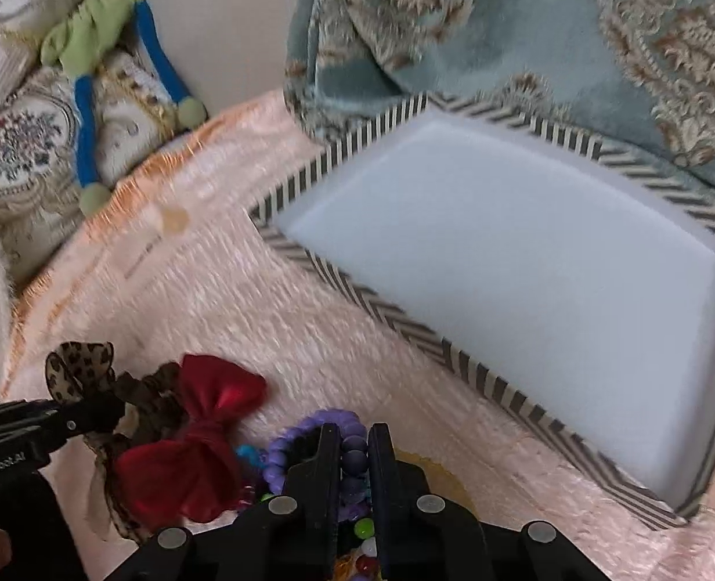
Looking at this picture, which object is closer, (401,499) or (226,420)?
(401,499)

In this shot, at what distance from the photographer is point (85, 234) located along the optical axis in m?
0.44

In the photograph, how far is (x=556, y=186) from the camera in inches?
9.90

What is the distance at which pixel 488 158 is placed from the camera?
0.29 m

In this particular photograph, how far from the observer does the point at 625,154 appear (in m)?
0.22

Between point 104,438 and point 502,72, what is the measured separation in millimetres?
444

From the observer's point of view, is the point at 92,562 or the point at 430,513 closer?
the point at 430,513

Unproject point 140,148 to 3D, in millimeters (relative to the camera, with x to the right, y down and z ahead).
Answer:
(-426, -305, 586)

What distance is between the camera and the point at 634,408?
14.0cm

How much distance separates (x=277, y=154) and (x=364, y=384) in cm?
30.5

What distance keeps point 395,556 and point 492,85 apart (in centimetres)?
38.6

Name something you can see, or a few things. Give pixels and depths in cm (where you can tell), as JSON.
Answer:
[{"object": "teal patterned blanket", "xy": [634, 38]}, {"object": "purple bead bracelet", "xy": [352, 455]}, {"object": "red bow", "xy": [204, 432], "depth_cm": 16.6}]

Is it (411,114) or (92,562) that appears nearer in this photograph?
(92,562)

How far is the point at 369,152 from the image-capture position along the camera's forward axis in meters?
0.31

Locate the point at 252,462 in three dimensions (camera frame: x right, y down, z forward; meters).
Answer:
(-0.054, 0.086, 0.161)

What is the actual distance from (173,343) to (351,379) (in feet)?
0.46

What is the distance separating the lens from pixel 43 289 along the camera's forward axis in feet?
1.30

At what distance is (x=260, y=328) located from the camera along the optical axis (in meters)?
0.23
